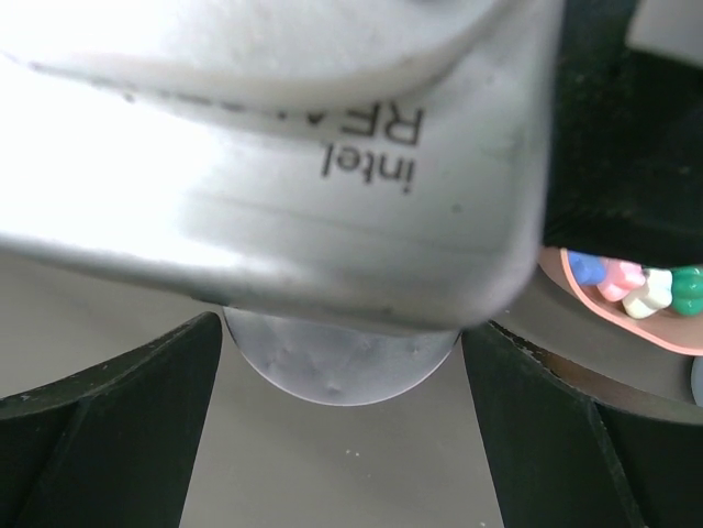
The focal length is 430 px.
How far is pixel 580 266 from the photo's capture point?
17.8 cm

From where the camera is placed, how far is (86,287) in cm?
21.3

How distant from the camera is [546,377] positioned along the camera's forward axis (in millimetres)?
96

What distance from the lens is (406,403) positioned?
0.725 ft

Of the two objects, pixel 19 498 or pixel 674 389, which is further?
pixel 674 389

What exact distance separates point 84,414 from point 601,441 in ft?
0.279

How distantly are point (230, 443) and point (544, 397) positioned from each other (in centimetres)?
18.9

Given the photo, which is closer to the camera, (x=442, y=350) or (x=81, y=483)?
(x=81, y=483)

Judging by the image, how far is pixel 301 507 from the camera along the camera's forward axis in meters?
0.239

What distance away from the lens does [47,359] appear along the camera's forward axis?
224 mm

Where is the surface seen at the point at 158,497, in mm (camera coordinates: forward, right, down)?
(100, -45, 54)

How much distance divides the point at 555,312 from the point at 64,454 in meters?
0.201

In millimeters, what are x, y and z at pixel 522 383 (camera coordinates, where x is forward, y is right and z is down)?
(100, 40, 27)

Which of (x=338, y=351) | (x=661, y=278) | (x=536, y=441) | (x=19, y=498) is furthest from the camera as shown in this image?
(x=661, y=278)

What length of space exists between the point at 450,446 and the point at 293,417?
84 millimetres

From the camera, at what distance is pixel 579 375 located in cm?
10.0

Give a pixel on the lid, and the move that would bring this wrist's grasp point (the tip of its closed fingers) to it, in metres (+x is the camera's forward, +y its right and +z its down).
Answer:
(341,373), offset (0.000, 0.000, 0.016)

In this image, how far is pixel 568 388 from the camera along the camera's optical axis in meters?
0.090
